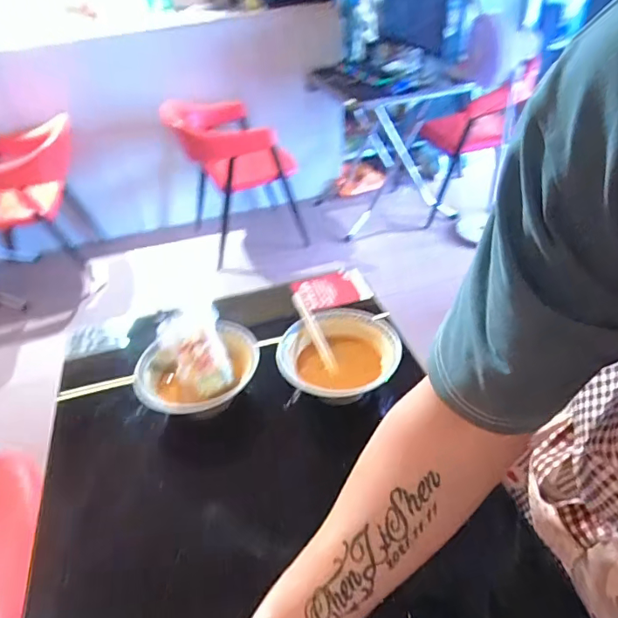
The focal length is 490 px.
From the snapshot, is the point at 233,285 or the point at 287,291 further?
the point at 233,285

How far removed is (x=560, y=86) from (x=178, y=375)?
25.63 inches

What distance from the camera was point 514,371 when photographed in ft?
0.989

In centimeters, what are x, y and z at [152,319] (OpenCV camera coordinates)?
(-30.6, 2.1, 95.7)

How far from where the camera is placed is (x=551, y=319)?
27.6cm

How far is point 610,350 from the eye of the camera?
0.954 feet

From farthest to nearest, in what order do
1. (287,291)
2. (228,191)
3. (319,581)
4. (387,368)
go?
(228,191) → (287,291) → (387,368) → (319,581)

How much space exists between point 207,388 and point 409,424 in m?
0.410

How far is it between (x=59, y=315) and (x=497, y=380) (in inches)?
90.87

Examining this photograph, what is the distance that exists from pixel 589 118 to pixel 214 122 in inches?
102.71

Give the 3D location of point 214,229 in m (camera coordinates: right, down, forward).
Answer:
(-0.524, -0.442, 2.711)

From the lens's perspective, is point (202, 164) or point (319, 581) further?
point (202, 164)

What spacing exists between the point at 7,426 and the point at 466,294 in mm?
1767

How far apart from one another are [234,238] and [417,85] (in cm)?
125.6

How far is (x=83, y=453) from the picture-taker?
0.707 meters

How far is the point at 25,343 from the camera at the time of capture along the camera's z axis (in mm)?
2050

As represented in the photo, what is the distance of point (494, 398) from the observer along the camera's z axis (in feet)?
1.103

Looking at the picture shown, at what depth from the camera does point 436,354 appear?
0.372 m

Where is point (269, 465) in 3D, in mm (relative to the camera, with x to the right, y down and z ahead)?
(-64, 254, 792)

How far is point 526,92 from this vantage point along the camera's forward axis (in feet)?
7.957

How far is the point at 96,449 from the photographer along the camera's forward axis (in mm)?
720

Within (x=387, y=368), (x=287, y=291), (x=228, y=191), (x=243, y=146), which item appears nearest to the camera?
(x=387, y=368)

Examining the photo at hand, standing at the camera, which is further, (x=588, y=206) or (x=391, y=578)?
(x=391, y=578)
